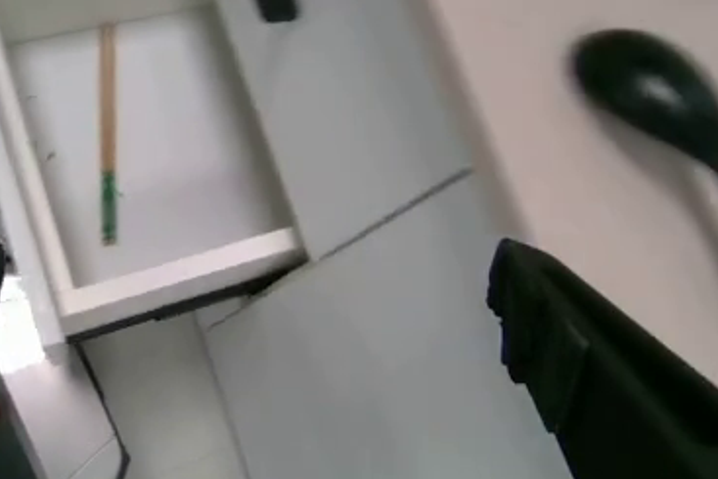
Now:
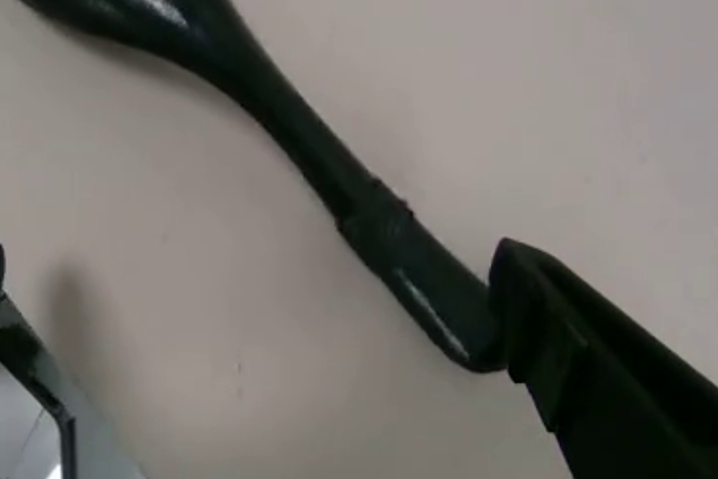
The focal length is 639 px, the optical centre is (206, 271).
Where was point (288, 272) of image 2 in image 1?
[690, 296]
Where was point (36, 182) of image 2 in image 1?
[567, 192]
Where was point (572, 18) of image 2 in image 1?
out of view
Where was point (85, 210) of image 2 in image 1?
[590, 218]
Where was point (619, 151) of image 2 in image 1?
out of view
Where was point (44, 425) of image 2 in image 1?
[108, 448]
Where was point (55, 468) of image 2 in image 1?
out of view
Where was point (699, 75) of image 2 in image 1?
out of view
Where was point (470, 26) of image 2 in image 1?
out of view
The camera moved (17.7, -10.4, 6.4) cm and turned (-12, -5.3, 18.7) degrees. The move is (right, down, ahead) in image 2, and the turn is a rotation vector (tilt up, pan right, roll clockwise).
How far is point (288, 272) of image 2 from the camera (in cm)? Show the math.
Same point in image 1: (690, 296)
Lens distortion: small
Corrected for the turn = (690, 296) rotated by (12, 5.3, -18.7) degrees = (770, -28)
Disparity in x = 770 − 288 = 482 px
Pixels from centre = 770 − 206 = 564 px
Depth = (focal length × move right − pixels from centre × move ahead) / disparity = (639 × 17.7 − 564 × 6.4) / 482 = (11310.3 − 3609.6) / 482 = 7700.7 / 482 = 16.0 cm
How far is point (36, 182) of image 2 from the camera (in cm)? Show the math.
Same point in image 1: (567, 192)
Lens distortion: small
Corrected for the turn = (567, 192) rotated by (12, 5.3, -18.7) degrees = (604, -97)
Disparity in x = 604 − 36 = 568 px
Pixels from centre = 604 − 206 = 398 px
Depth = (focal length × move right − pixels from centre × move ahead) / disparity = (639 × 17.7 − 398 × 6.4) / 568 = (11310.3 − 2547.2) / 568 = 8763.1 / 568 = 15.4 cm
